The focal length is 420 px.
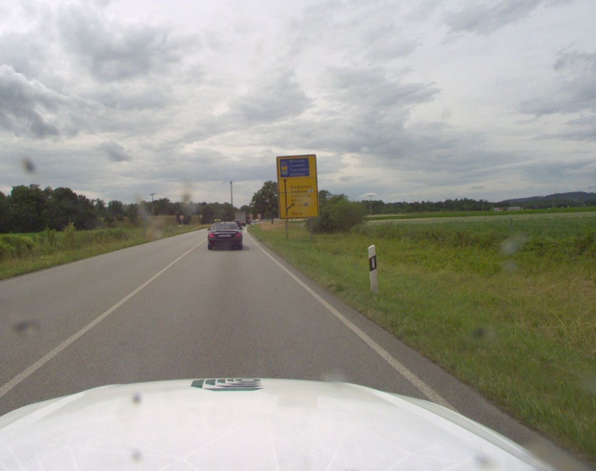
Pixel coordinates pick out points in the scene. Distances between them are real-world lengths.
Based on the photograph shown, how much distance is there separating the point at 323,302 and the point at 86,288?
5.58 m

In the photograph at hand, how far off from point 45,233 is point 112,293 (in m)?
20.9

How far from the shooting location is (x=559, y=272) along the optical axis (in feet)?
40.4

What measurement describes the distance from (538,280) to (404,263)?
5773mm

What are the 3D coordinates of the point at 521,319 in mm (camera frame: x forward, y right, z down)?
(7760, 3510, 1327)

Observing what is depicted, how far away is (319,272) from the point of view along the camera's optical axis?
11.5 m

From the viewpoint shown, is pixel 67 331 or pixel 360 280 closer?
pixel 67 331

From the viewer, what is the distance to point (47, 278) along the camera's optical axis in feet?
36.6

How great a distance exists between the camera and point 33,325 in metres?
5.87

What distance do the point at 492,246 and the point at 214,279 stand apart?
11722mm

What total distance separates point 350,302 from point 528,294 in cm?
415

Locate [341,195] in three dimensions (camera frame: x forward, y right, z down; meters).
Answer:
(41.70, 3.72, -3.78)

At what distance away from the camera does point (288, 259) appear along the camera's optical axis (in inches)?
636

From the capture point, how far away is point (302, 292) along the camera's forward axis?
364 inches

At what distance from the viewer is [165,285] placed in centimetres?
989

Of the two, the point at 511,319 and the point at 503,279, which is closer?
the point at 511,319

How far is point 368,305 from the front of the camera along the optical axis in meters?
7.42

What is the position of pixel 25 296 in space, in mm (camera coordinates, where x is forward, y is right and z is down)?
(8290, -5875, 1320)

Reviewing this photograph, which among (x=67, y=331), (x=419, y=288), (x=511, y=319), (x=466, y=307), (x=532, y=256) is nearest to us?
(x=67, y=331)

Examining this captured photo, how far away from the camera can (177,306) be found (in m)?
7.51

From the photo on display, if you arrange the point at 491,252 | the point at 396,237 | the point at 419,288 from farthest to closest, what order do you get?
the point at 396,237 → the point at 491,252 → the point at 419,288

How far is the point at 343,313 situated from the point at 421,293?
3.08 m

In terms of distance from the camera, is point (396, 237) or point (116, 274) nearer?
point (116, 274)
